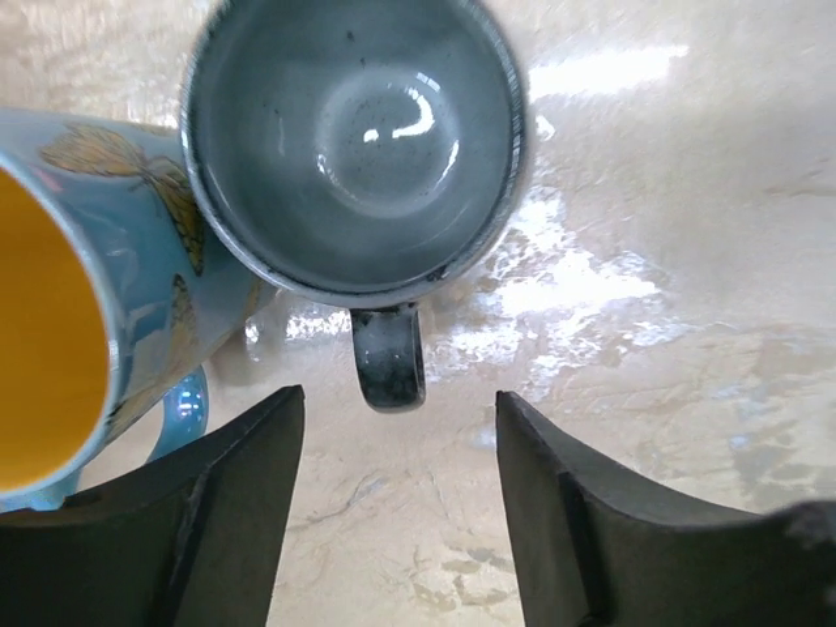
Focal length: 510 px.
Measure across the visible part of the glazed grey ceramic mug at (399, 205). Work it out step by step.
Physical size ≈ 7.3 cm
Edges: (199, 205), (511, 205)
Apparent size = 511 − 199 = 312 px
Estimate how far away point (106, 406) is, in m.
0.106
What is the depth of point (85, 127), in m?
0.120
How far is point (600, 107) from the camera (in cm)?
19.1
